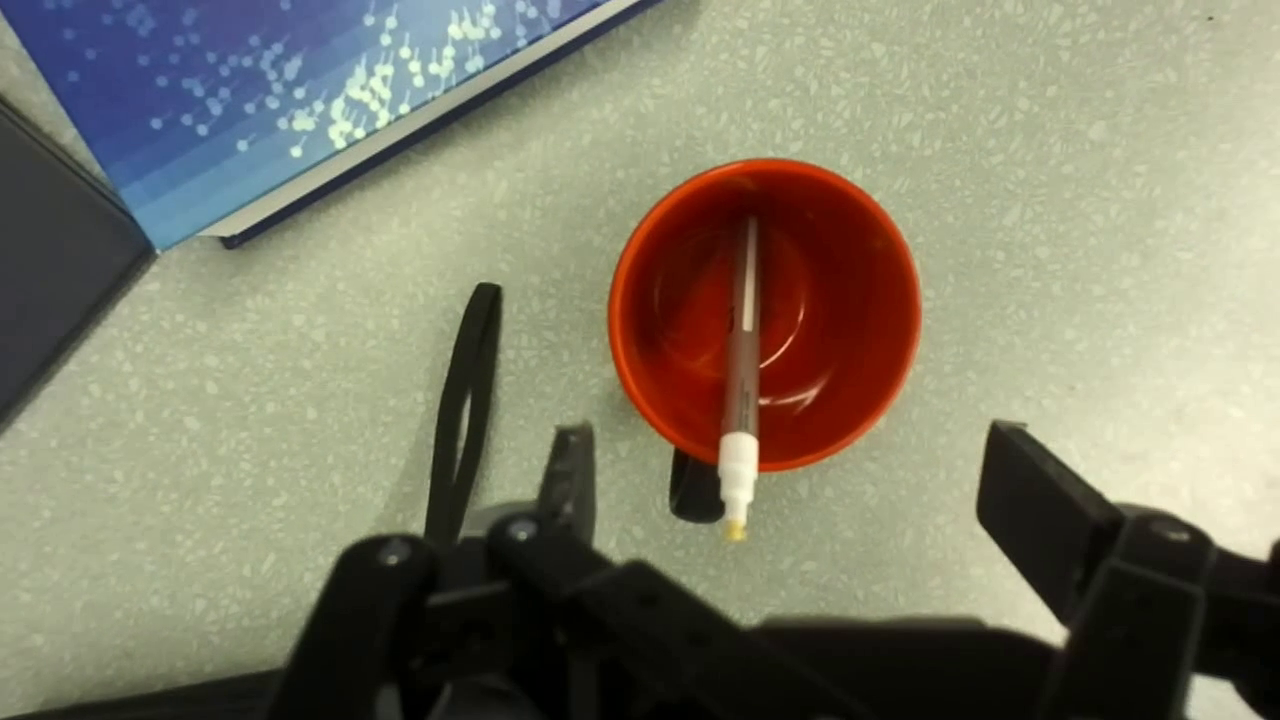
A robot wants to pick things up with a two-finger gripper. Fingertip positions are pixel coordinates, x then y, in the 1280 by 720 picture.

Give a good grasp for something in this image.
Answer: [[394, 452], [520, 462]]

